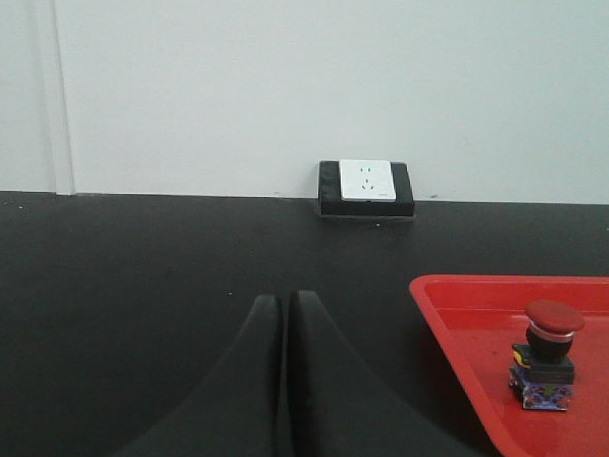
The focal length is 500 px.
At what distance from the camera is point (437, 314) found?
45.8cm

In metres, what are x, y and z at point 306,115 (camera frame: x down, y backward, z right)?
(-0.189, -0.833, 0.004)

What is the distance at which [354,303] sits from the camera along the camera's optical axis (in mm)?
538

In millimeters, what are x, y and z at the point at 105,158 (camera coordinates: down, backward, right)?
(-119, -846, -339)

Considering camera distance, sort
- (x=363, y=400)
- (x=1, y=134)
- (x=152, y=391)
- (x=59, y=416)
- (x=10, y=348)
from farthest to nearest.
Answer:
(x=1, y=134) > (x=10, y=348) > (x=152, y=391) > (x=59, y=416) > (x=363, y=400)

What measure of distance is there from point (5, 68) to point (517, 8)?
2.671ft

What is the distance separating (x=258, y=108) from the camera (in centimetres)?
82.5

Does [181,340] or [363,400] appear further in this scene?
[181,340]

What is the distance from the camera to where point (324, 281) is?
0.587 m

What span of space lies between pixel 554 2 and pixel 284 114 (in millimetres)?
453

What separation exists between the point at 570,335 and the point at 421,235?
0.368m

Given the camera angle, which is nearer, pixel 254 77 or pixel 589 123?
pixel 254 77

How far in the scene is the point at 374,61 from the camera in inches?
31.70

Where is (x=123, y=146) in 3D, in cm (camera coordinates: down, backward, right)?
(-13.9, -83.9, -30.6)

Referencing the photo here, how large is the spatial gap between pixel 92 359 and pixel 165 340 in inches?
2.50

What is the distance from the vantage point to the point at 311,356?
8.9 cm

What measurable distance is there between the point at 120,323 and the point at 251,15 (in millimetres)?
520

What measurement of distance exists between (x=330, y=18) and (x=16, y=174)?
23.15 inches

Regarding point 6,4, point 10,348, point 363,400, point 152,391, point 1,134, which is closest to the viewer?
point 363,400

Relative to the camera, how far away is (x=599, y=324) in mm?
518

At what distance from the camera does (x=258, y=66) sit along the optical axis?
2.625 feet

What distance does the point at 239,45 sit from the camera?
78.7 centimetres

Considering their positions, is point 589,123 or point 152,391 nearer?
point 152,391
